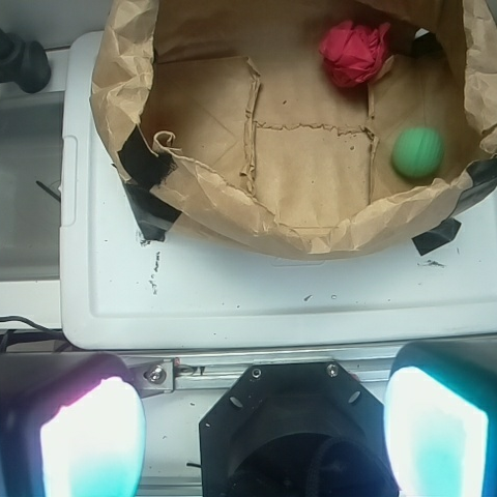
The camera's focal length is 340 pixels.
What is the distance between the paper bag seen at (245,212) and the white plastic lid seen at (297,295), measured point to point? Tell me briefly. Somewhere around 135 mm.
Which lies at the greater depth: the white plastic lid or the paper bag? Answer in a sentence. It's the white plastic lid.
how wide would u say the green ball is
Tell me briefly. About 43 mm.
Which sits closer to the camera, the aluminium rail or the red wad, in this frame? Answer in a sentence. It's the red wad.
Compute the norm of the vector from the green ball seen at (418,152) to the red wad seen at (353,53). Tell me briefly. Close to 98 mm.
